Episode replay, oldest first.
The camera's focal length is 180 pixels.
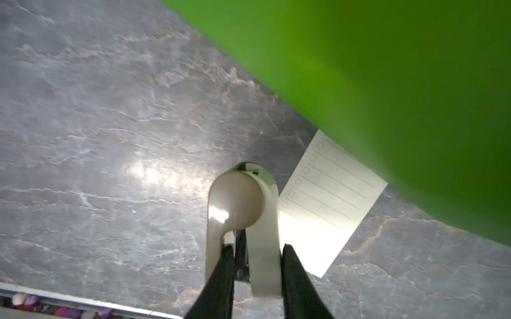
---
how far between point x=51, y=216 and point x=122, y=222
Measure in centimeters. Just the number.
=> 5.1
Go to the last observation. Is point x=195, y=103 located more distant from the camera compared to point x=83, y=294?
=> no
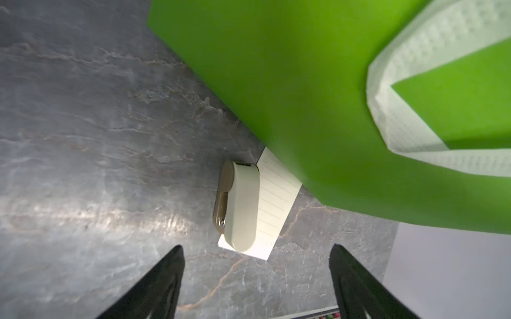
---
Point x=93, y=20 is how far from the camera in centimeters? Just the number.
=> 11.5
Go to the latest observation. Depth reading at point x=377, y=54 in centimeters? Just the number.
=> 6.1
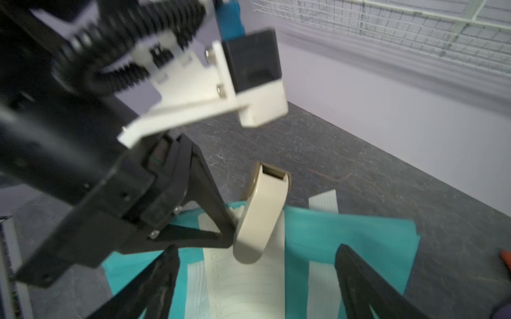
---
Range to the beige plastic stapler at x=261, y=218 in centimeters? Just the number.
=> 12.6
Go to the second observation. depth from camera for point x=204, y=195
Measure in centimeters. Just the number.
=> 16.4
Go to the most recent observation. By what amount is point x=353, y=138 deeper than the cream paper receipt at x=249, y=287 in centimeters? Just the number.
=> 37.3
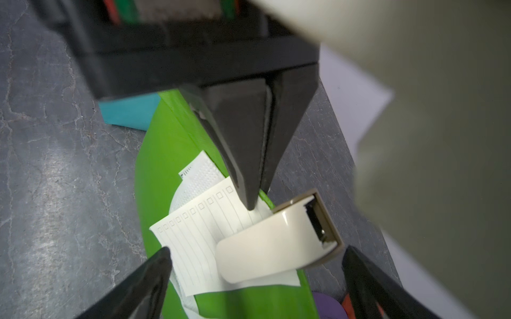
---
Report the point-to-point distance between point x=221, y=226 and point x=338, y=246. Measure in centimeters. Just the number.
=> 6.8
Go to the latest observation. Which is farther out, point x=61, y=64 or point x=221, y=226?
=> point x=61, y=64
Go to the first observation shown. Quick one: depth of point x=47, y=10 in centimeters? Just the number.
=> 10.7
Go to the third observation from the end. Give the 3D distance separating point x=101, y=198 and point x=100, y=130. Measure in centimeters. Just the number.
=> 4.5
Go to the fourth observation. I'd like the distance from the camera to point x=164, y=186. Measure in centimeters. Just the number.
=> 14.3
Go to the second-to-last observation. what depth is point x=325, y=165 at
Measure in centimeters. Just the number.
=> 45.6
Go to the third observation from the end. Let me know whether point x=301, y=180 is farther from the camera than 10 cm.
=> yes
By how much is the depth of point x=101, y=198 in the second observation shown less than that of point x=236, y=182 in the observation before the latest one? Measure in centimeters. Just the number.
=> 29.4
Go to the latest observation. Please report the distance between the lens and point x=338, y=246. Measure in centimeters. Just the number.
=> 8.0
